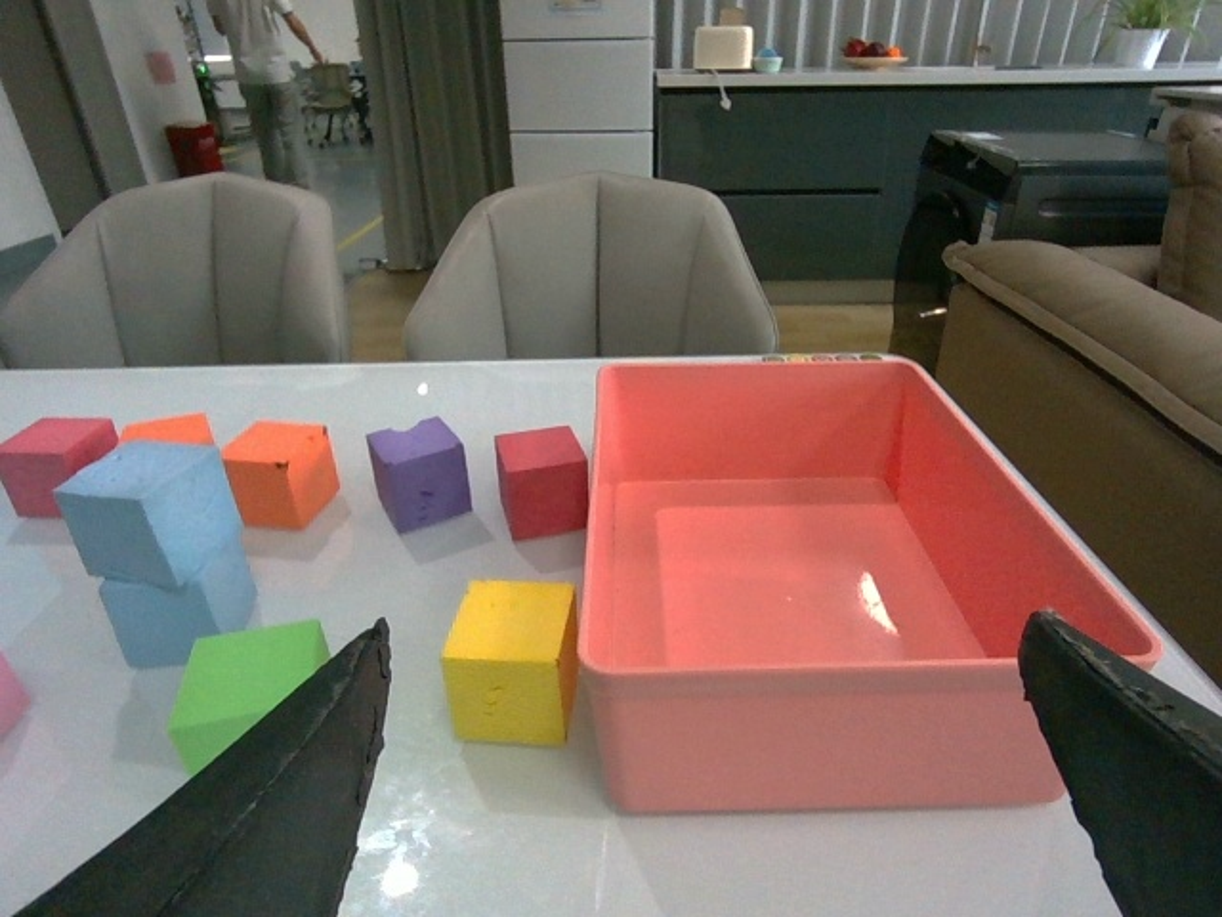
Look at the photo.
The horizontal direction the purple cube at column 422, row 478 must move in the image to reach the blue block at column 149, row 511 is left.
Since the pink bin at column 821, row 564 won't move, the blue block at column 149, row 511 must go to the right in the image to meet it.
